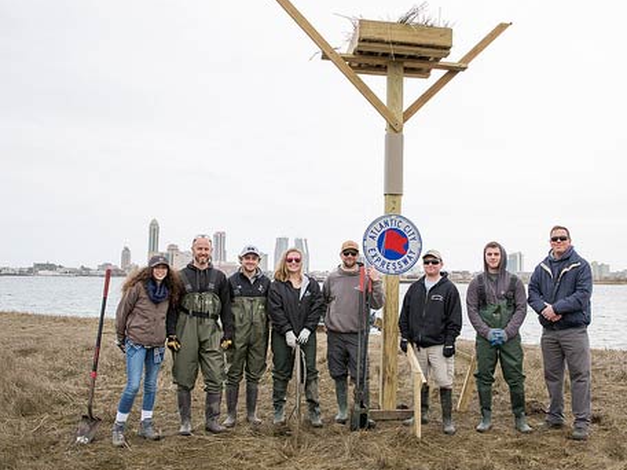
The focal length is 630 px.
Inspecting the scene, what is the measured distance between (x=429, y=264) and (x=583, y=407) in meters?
2.14

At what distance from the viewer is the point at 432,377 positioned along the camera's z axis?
697cm

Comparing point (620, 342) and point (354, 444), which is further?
point (620, 342)

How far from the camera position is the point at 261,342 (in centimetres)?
702

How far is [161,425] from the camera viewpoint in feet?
23.4

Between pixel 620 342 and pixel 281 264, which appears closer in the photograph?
pixel 281 264

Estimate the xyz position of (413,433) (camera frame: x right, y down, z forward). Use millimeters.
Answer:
(996, 1978, 6287)

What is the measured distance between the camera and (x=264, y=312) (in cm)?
703

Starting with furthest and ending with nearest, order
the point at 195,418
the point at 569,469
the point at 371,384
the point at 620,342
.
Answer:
the point at 620,342 > the point at 371,384 > the point at 195,418 > the point at 569,469

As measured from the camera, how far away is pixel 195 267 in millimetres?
6709

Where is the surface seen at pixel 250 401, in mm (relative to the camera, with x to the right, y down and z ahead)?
(-677, 1829, 7055)

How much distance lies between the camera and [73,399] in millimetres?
8156

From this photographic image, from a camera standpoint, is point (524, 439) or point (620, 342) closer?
point (524, 439)

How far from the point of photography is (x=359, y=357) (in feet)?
21.8

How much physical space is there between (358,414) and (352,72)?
12.1ft

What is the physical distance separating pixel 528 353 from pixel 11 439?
920cm

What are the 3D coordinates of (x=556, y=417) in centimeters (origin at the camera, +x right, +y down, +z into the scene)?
(263, 198, 672)

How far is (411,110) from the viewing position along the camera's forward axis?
23.3 ft

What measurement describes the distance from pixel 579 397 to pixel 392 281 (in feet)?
7.41

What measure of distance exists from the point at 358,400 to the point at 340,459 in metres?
1.12

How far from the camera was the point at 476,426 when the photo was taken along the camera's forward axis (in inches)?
271

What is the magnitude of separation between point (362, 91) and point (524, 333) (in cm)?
2362

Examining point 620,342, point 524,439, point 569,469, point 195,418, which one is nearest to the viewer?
point 569,469
